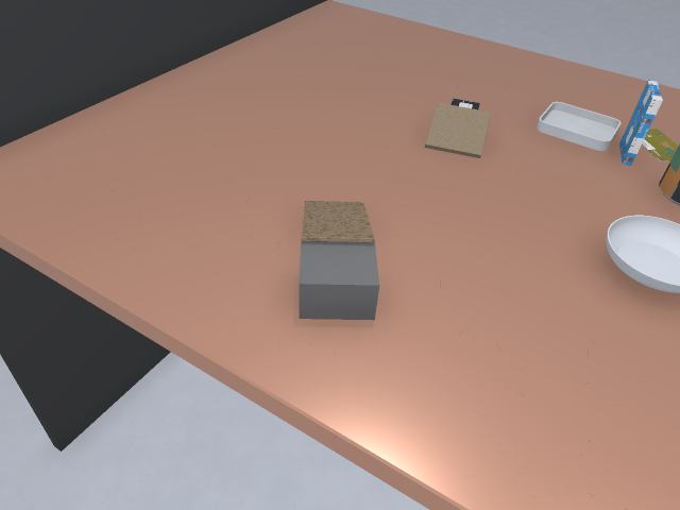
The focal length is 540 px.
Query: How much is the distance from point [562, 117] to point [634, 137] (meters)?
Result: 0.14
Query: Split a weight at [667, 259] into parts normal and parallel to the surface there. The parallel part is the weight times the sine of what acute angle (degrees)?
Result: 0
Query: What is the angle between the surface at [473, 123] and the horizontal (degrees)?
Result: 21
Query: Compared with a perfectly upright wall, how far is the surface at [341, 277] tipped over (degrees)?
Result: 90
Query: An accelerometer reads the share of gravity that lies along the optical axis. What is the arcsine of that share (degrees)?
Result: 42
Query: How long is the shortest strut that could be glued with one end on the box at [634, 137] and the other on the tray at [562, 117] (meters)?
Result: 0.01
